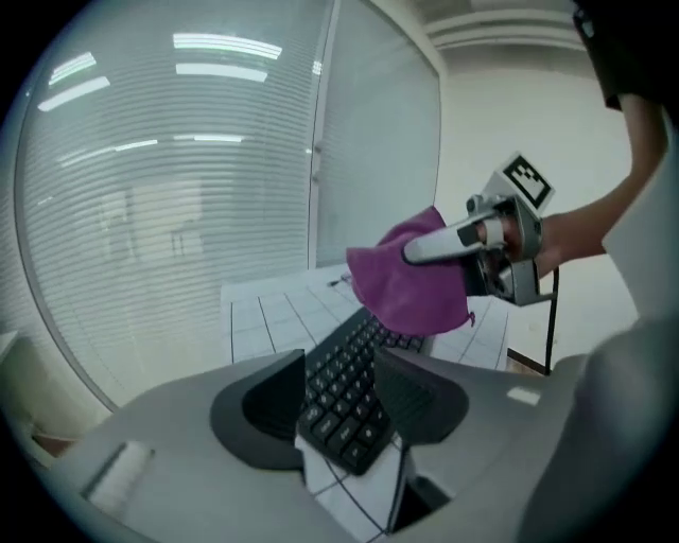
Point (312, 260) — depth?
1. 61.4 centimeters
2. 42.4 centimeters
1.
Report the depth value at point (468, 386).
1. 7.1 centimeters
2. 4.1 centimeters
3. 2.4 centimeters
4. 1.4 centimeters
2.
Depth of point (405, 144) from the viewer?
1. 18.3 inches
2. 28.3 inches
2.
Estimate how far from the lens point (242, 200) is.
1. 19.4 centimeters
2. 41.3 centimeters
2.
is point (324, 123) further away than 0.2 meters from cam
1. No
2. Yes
2.
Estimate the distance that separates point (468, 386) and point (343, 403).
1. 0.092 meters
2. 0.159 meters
2.
